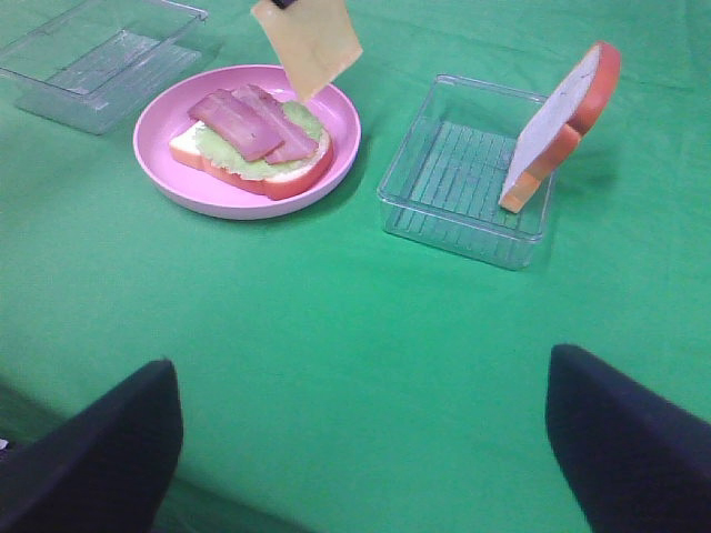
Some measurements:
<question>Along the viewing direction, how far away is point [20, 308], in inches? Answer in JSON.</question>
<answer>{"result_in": 16.4}</answer>
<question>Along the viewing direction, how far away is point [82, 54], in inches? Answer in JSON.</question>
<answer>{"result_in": 25.1}</answer>
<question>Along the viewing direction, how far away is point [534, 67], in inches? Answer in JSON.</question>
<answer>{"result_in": 26.0}</answer>
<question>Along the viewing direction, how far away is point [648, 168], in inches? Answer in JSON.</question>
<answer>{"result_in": 21.5}</answer>
